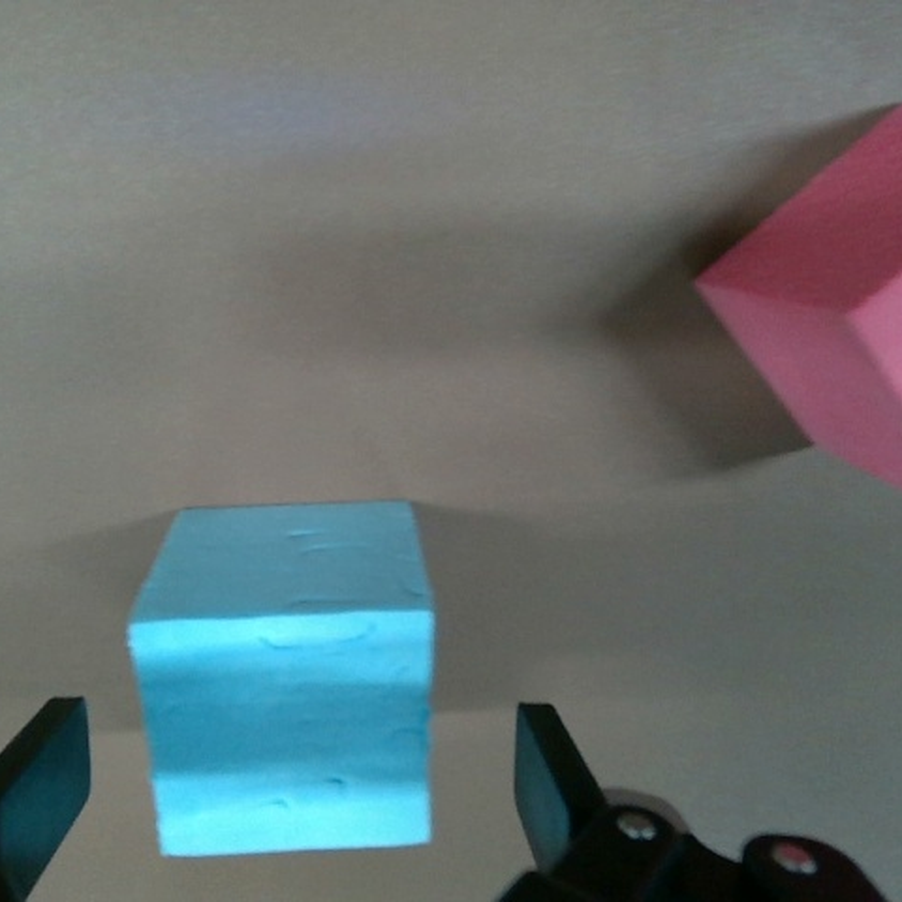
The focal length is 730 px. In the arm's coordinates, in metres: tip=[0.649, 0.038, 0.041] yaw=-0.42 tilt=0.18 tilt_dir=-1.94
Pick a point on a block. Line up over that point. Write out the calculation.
Block: at (286, 677)
Where the gripper would land: (308, 718)
Offset right in the picture ≈ -0.004 m
Offset up in the picture ≈ 0.018 m
Picture right, in the arm's axes = (cos(yaw), sin(yaw)) = (cos(-0.42), sin(-0.42)) = (0.913, -0.408)
Picture up, in the arm's axes = (-sin(yaw), cos(yaw)) = (0.408, 0.913)
Move = offset right · picture right + offset up · picture up = -0.004 · (0.913, -0.408) + 0.018 · (0.408, 0.913) = (0.004, 0.018) m
Target = tip + move = (0.649, 0.038) + (0.004, 0.018) = (0.653, 0.056) m
Length of the move = √(0.004² + 0.018²) = 0.018 m
Lined up to begin with (within 0.02 m)? 0.018 < 0.02, so yes
